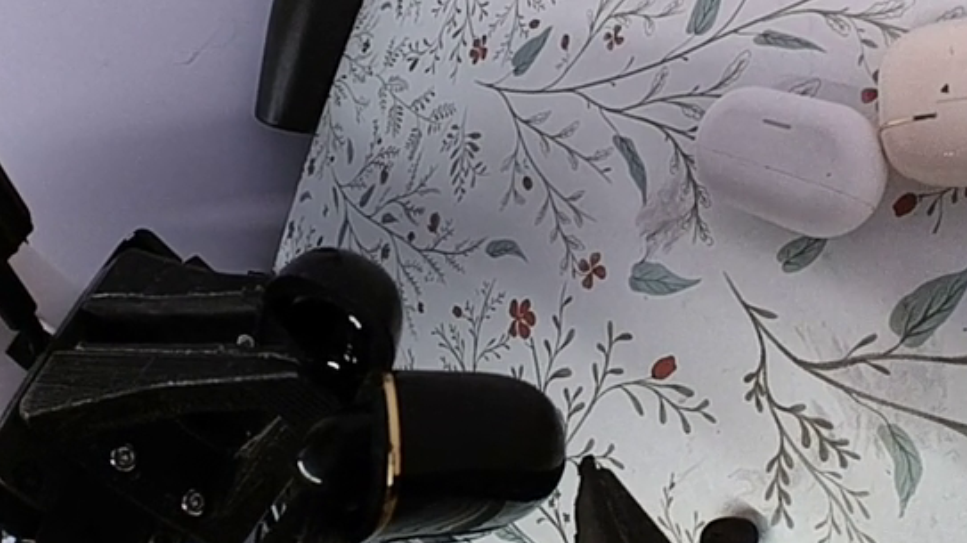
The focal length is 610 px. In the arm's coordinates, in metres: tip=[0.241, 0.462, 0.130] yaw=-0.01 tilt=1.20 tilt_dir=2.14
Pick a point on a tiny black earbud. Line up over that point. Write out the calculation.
Tiny black earbud: pixel (727, 540)
Going straight down, the gripper lands at: (781, 453)
Offset right in the image ≈ -0.017 m
Offset up in the image ≈ -0.025 m
Image right, in the arm's axes = (cos(yaw), sin(yaw)) = (cos(-0.01), sin(-0.01)) = (1.000, -0.010)
Image up, in the arm's axes = (-sin(yaw), cos(yaw)) = (0.010, 1.000)
Move = offset right × image right + offset up × image up = -0.017 × (1.000, -0.010) + (-0.025) × (0.010, 1.000) = (-0.017, -0.025) m
New position = tip + move = (0.241, 0.462) + (-0.017, -0.025) = (0.224, 0.437) m
Distance to move = √((-0.017)² + (-0.025)²) = 0.030 m
Lined up before the move (within 0.02 m)? 0.030 ≥ 0.02, so no
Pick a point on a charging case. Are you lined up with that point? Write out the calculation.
Charging case: pixel (795, 161)
Going straight down, the gripper lands at: (781, 453)
Offset right in the image ≈ 0.032 m
Offset up in the image ≈ 0.078 m
Image right, in the arm's axes = (cos(yaw), sin(yaw)) = (cos(-0.01), sin(-0.01)) = (1.000, -0.010)
Image up, in the arm's axes = (-sin(yaw), cos(yaw)) = (0.010, 1.000)
Move = offset right × image right + offset up × image up = 0.032 × (1.000, -0.010) + 0.078 × (0.010, 1.000) = (0.033, 0.078) m
New position = tip + move = (0.241, 0.462) + (0.033, 0.078) = (0.274, 0.540) m
Distance to move = √(0.033² + 0.078²) = 0.085 m
Lined up (within 0.02 m)? 0.085 ≥ 0.02, so no
